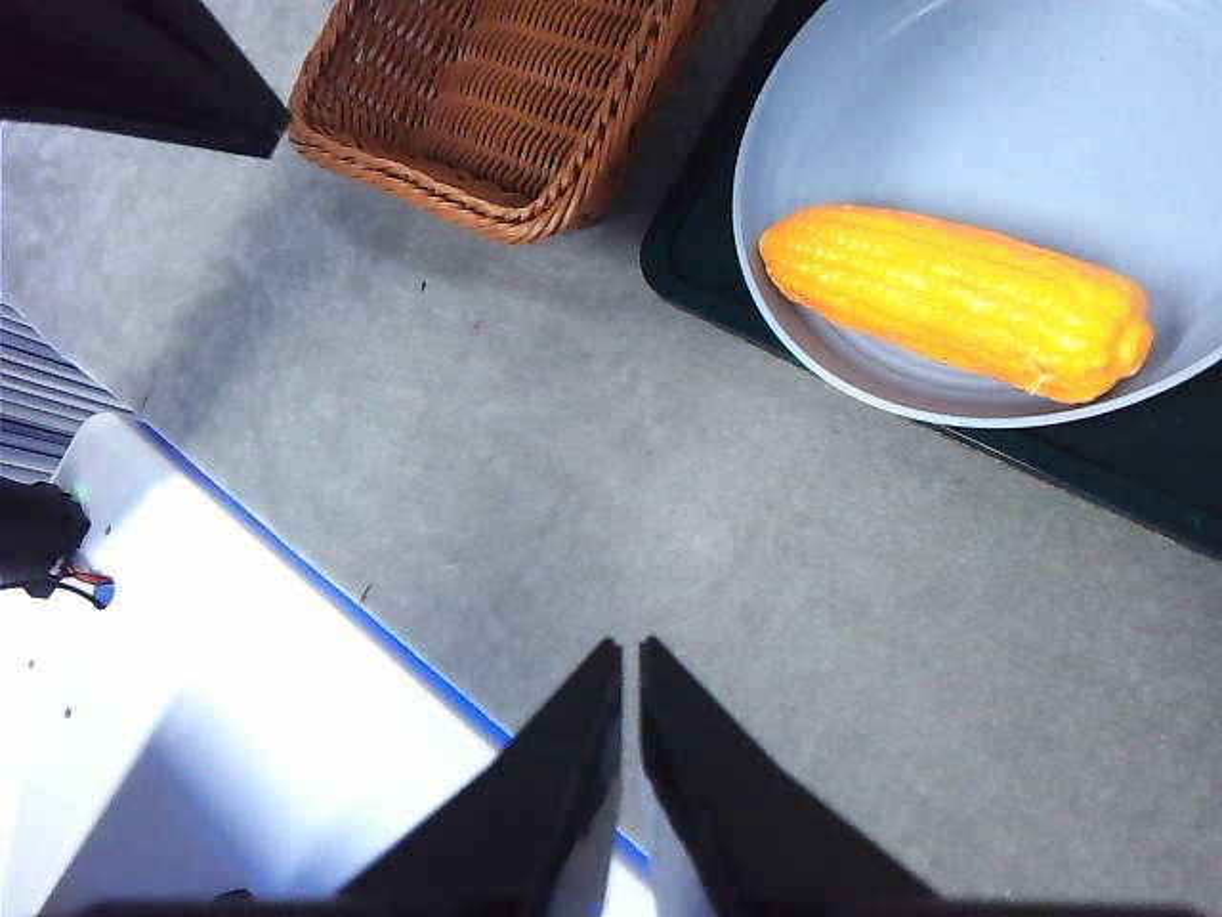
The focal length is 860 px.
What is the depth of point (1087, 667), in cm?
27.8
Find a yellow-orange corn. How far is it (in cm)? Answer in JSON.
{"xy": [1051, 323], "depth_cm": 25.9}
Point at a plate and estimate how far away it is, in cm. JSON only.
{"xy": [1051, 123], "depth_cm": 31.7}
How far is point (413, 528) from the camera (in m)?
0.410
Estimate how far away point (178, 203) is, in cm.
55.2
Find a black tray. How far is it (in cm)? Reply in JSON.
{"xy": [1142, 459], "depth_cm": 28.1}
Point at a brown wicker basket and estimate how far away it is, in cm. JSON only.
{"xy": [493, 113], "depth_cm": 42.8}
